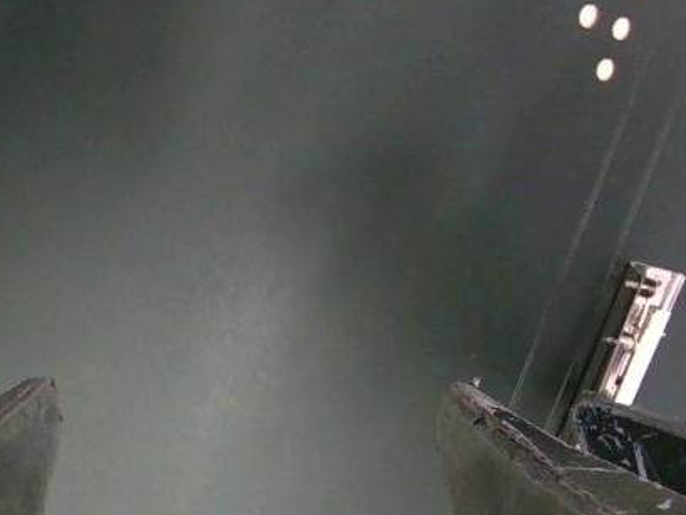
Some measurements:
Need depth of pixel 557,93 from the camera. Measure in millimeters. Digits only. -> 284
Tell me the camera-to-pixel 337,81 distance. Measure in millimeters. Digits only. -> 253
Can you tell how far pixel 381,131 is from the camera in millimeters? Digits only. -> 264
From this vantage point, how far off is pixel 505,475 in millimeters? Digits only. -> 112
